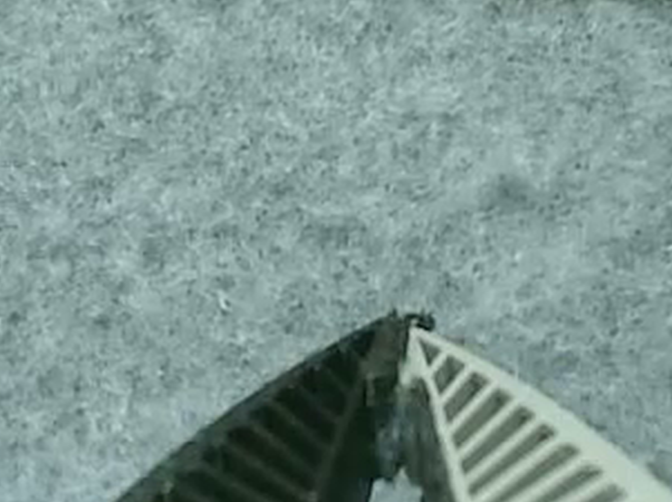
Q1. what depth is the point at (425,246) at
Options: 0.15 metres | 0.10 metres
A1. 0.15 metres

Q2. From the camera, how far is the point at (639,39)?
Options: 0.10 metres | 0.15 metres
A2. 0.15 metres

Q3. please estimate depth for the point at (494,85)
Options: 0.30 metres | 0.04 metres | 0.15 metres | 0.08 metres
A3. 0.15 metres

Q4. Camera distance of the point at (112,302)?
Options: 0.08 metres | 0.17 metres
A4. 0.17 metres

Q5. What's the camera's distance to the point at (175,228)?
Options: 0.06 metres | 0.03 metres | 0.17 metres | 0.10 metres
A5. 0.17 metres

Q6. Depth estimate for the point at (1,407), please.
Options: 0.28 metres | 0.17 metres
A6. 0.17 metres

